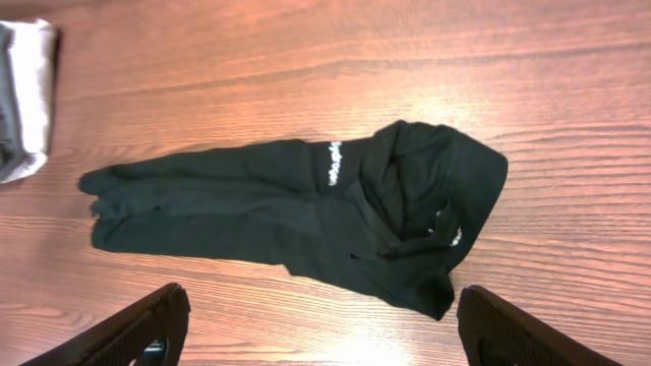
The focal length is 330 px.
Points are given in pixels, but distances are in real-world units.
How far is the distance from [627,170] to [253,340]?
48.7 cm

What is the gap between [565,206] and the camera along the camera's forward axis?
1.154 ft

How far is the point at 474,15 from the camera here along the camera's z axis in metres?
0.384

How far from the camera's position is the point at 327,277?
413 mm

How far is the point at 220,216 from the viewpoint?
0.471 m

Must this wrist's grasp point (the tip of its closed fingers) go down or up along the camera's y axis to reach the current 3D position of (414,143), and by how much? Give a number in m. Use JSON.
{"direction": "up", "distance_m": 0.078}

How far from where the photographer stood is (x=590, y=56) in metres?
0.348

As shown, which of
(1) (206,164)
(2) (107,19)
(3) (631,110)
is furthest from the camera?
(2) (107,19)

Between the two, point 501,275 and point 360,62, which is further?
point 360,62

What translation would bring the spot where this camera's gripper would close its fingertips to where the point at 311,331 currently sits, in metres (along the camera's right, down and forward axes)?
(-0.014, 0.163, 0.339)

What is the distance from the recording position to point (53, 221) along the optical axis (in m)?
0.585

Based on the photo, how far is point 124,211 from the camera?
0.499m

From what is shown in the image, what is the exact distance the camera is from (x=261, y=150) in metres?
0.447

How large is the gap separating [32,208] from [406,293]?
2.219ft

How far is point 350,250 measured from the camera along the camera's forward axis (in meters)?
0.371

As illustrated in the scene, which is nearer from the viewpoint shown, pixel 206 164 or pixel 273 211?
pixel 273 211

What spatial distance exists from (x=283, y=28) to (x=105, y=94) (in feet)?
1.098

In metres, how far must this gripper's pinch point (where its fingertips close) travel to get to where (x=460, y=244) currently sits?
0.297

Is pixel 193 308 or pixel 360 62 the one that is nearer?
pixel 360 62

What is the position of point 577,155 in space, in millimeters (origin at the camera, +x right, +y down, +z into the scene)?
(273, -28, 349)

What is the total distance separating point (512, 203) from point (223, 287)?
15.49 inches

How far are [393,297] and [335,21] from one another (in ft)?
1.166

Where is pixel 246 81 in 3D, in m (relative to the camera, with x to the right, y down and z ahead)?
(-0.109, -0.143, 0.473)

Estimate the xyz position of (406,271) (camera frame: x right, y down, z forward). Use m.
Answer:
(0.090, 0.097, 0.352)

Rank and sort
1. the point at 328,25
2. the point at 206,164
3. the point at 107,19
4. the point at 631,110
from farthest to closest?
the point at 107,19, the point at 206,164, the point at 328,25, the point at 631,110

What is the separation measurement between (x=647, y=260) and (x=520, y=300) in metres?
0.124

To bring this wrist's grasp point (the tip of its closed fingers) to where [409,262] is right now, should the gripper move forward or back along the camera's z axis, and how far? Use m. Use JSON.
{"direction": "forward", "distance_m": 0.256}
